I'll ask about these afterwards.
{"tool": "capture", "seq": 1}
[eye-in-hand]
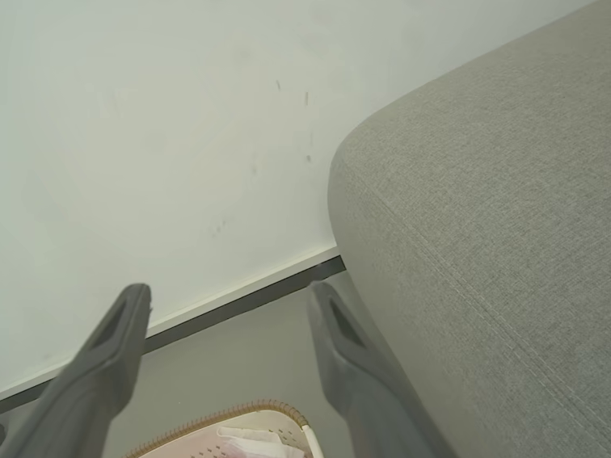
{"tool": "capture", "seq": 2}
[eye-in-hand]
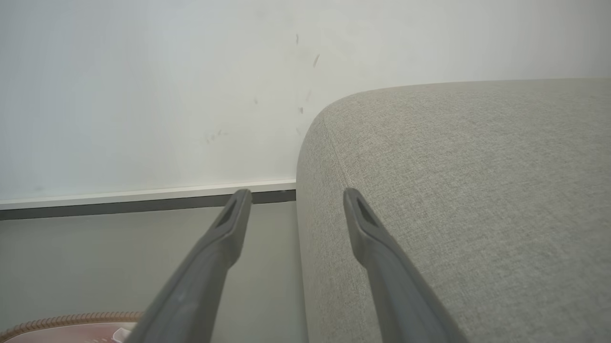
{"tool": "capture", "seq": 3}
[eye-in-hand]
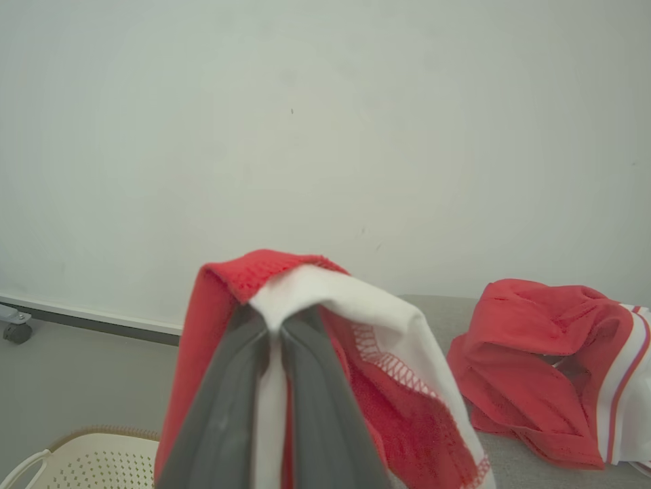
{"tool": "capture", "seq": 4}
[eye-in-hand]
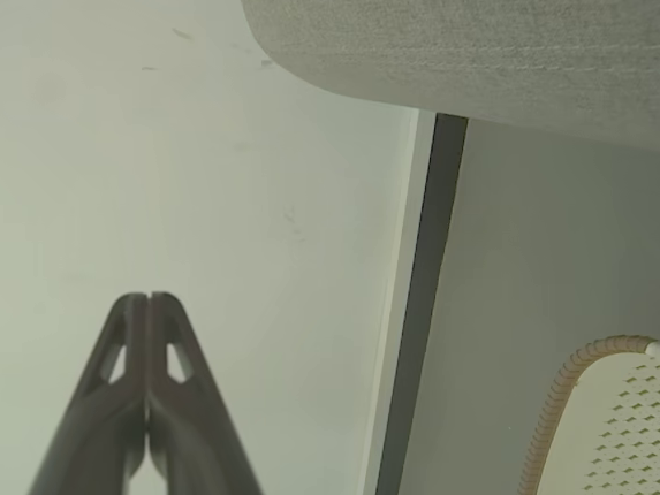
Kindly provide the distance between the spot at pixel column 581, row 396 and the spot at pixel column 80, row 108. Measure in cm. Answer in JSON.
{"answer_cm": 50.8}
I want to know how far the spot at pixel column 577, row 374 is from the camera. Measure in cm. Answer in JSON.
{"answer_cm": 43.7}
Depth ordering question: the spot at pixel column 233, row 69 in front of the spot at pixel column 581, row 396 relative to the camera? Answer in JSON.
{"answer": false}
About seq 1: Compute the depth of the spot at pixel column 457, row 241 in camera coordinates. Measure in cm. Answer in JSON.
{"answer_cm": 31.0}
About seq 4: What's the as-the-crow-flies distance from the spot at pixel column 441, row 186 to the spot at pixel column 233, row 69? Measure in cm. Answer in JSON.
{"answer_cm": 28.9}
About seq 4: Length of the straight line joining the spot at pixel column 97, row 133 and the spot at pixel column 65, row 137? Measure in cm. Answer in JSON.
{"answer_cm": 3.3}
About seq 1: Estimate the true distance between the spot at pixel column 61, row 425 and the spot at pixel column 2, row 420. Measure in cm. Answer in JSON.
{"answer_cm": 104.1}
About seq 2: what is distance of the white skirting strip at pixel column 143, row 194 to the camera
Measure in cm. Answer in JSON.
{"answer_cm": 55.8}
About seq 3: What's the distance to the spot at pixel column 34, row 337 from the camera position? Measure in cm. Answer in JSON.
{"answer_cm": 79.8}
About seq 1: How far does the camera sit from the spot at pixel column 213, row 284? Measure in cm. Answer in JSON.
{"answer_cm": 76.1}
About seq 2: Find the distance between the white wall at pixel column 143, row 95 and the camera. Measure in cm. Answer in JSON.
{"answer_cm": 43.1}
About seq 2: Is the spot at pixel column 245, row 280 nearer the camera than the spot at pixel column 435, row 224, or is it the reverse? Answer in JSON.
{"answer": "spot at pixel column 435, row 224"}
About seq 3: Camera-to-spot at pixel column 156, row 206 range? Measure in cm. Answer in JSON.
{"answer_cm": 69.3}
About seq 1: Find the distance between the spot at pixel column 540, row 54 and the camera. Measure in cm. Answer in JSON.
{"answer_cm": 42.9}
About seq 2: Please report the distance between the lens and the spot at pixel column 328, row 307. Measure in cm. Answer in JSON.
{"answer_cm": 15.8}
